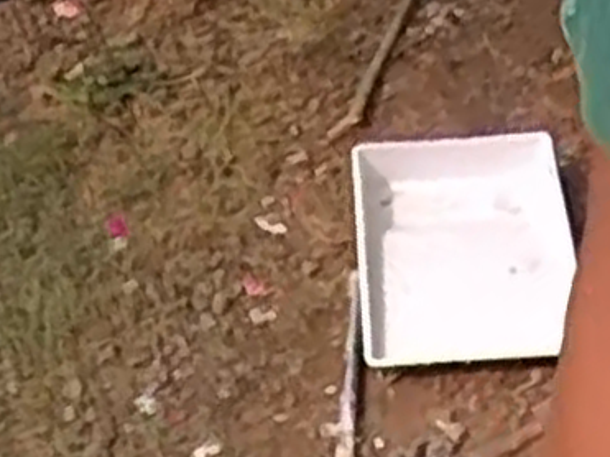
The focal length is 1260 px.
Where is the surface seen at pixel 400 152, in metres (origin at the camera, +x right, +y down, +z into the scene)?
(0.140, -0.112, 1.836)

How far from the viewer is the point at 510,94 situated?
6.346 feet

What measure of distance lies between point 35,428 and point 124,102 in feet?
2.029

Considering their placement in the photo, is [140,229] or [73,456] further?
[140,229]

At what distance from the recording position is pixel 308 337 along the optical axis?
1700mm

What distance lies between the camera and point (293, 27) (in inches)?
83.10

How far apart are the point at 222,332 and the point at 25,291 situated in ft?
1.039

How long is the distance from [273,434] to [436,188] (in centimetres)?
44.6

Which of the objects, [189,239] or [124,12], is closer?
[189,239]

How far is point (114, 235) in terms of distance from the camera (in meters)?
1.886

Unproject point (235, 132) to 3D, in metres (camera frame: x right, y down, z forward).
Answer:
(-0.107, -0.149, 1.956)

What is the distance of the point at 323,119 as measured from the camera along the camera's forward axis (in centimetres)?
194.9

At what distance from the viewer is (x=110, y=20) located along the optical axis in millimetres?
2183

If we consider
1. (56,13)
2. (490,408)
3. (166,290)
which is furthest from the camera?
(56,13)

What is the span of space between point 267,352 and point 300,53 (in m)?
0.584

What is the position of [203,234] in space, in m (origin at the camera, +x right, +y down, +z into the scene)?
(-0.149, 0.008, 1.848)

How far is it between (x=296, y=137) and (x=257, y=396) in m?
0.463

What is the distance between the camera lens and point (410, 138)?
186.4 cm

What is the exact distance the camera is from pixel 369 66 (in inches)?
78.73

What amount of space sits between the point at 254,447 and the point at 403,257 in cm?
34.7

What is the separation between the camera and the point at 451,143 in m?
1.849

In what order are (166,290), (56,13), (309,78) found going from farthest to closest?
(56,13) → (309,78) → (166,290)

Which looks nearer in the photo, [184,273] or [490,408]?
[490,408]
